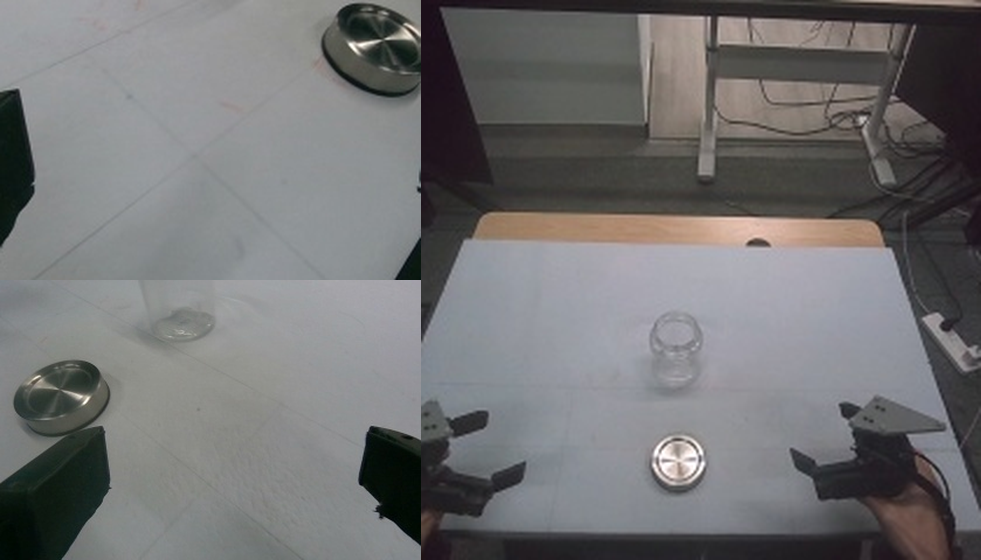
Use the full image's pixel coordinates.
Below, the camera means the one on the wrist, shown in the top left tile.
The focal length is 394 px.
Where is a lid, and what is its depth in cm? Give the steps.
Position in the image: (378, 49)
Opposite edges: (335, 20), (419, 79)
Apparent size = sqrt((419 - 335)^2 + (79 - 20)^2) = 103 px
Real size ≈ 6.6 cm
Distance from the camera = focal length * real size / apparent size = 394 * 6.6 / 103 = 25.2 cm
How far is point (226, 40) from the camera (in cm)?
25.8
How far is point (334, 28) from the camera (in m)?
0.263
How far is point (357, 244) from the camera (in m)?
0.189
